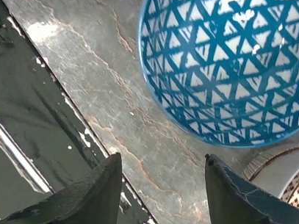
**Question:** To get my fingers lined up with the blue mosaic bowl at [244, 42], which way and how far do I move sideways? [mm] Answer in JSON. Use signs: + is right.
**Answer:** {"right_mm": 55}

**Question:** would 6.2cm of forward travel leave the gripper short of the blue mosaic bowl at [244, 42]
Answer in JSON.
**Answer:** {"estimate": true}

